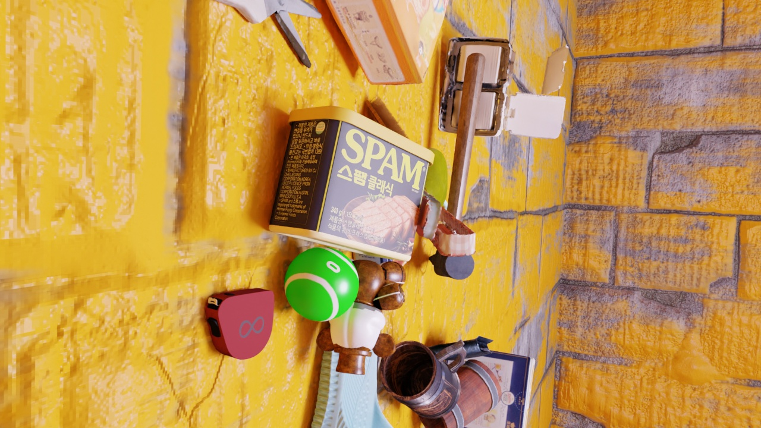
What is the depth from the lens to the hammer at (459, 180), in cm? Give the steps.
Edge pixels: (469, 54), (456, 279)
Real size across the line of sight ≈ 32.0 cm
Apparent size = √((469 − 456)² + (279 − 54)²) = 225 px
Focal length ≈ 550 px
Depth = focal length × real size ÷ apparent size = 550 × 32.0 ÷ 225 = 78.2 cm
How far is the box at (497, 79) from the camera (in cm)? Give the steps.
Edge pixels: (440, 100), (565, 100)
Real size across the line of sight ≈ 18.8 cm
Apparent size = 565 − 440 = 125 px
Depth = focal length × real size ÷ apparent size = 550 × 18.8 ÷ 125 = 82.7 cm
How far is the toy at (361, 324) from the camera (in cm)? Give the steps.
Edge pixels: (372, 260), (349, 373)
Real size across the line of sight ≈ 11.1 cm
Apparent size = √((372 − 349)² + (373 − 260)²) = 115 px
Depth = focal length × real size ÷ apparent size = 550 × 11.1 ÷ 115 = 53.1 cm
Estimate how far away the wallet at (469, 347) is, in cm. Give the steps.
Edge pixels: (433, 352), (492, 340)
Real size across the line of sight ≈ 9.6 cm
Apparent size = √((492 − 433)² + (352 − 340)²) = 60 px
Depth = focal length × real size ÷ apparent size = 550 × 9.6 ÷ 60 = 88.0 cm
